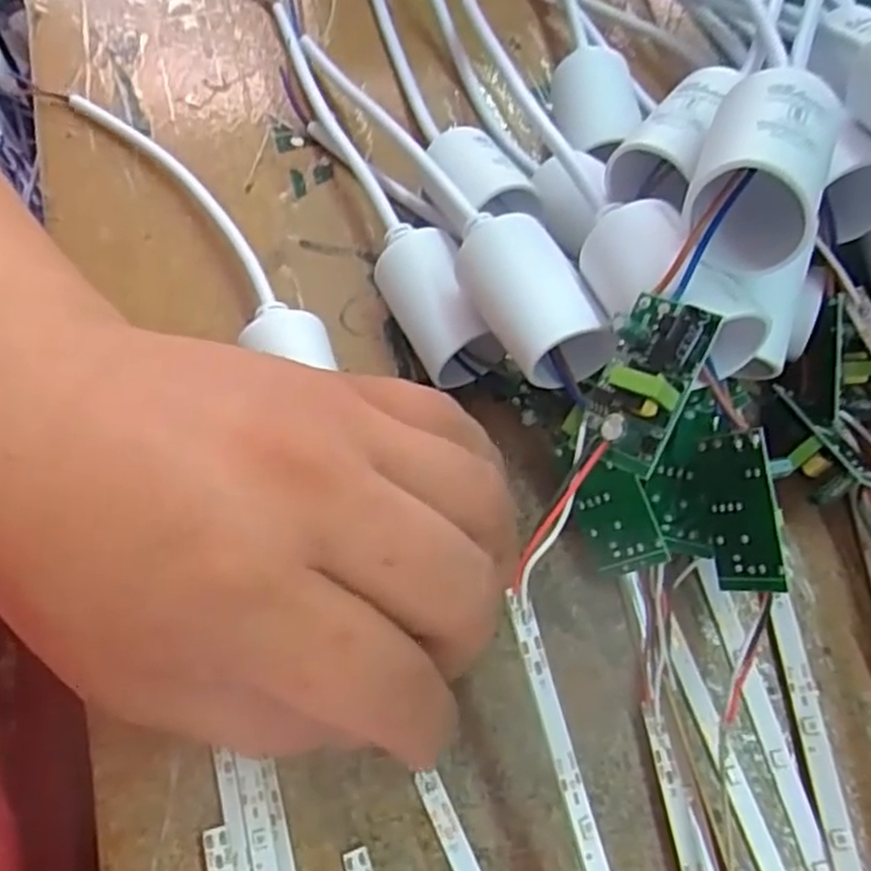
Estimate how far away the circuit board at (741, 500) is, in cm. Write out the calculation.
Edges: (733, 432), (754, 591)
Physical size ≈ 3.9 cm
Size in the image = sqrt((754 - 733)^2 + (591 - 432)^2) = 160 px
Focal length ≈ 760 px
Depth = focal length * physical size / size in the image = 760 * 3.9 / 160 = 18.5 cm
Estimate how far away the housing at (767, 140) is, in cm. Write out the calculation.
Edges: (786, 65), (739, 274)
Physical size ≈ 4.8 cm
Size in the image = sqrt((786 - 739)^2 + (274 - 65)^2) = 214 px
Depth = focal length * physical size / size in the image = 760 * 4.8 / 214 = 17.0 cm
